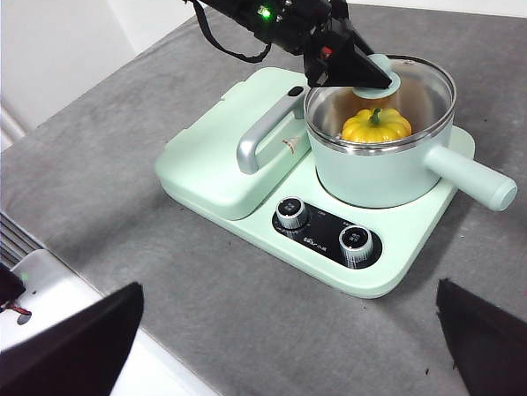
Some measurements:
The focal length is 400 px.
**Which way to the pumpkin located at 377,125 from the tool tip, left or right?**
right

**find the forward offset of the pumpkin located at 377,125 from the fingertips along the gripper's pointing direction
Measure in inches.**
13.7 inches

